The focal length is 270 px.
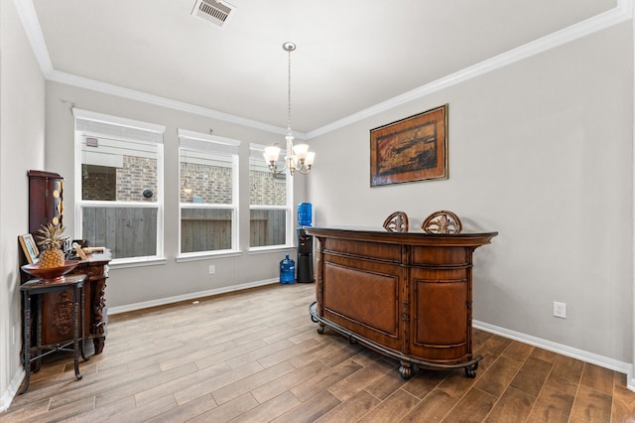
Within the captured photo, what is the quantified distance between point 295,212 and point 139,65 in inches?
127

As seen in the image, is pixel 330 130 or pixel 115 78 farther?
pixel 330 130

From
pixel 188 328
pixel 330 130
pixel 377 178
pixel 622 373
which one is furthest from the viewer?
pixel 330 130

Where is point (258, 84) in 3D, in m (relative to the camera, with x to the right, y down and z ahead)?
(-0.73, -1.56, 3.39)

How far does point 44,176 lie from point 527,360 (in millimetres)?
4483

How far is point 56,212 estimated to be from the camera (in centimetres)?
259

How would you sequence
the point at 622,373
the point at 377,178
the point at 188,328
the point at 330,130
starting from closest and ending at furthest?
the point at 622,373, the point at 188,328, the point at 377,178, the point at 330,130

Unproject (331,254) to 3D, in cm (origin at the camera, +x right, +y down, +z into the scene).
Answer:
(14, 43, 272)

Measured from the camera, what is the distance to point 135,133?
3613 mm

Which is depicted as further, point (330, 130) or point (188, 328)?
point (330, 130)

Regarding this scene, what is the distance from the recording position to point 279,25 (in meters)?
2.34

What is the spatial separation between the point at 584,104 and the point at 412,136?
5.36 ft

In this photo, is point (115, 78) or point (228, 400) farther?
point (115, 78)

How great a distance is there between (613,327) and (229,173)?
4.73m

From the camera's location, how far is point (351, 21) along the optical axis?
230cm

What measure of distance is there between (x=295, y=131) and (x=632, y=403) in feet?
16.8

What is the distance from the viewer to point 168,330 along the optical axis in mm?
2934

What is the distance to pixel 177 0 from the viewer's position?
206 cm

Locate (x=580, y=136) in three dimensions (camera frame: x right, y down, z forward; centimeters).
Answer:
(225, -64, 234)

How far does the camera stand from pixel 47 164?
10.00 ft

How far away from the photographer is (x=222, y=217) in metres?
4.45

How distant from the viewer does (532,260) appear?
2617 millimetres

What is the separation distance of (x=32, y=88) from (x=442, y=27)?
12.1 feet
